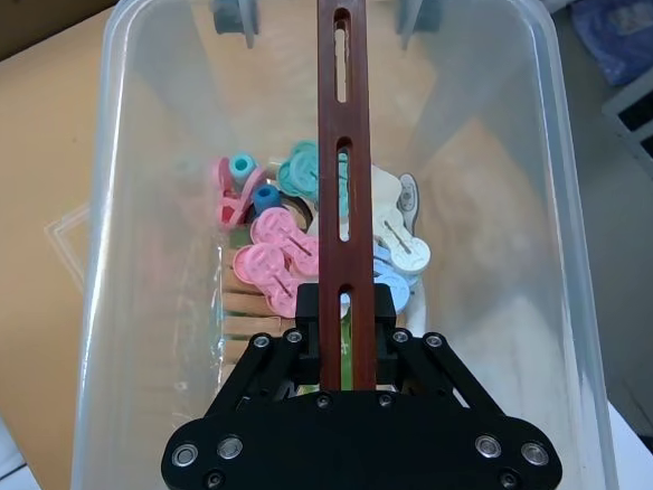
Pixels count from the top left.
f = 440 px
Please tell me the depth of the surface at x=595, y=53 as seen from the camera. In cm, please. Around 125.3 cm.
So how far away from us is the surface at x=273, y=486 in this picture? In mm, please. I'd estimate 99 mm.
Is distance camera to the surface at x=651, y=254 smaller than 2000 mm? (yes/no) yes
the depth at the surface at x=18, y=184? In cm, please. I'd say 50.1 cm.
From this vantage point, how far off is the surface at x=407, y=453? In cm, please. 10.7 cm.
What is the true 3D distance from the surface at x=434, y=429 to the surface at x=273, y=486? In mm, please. Close to 43 mm.
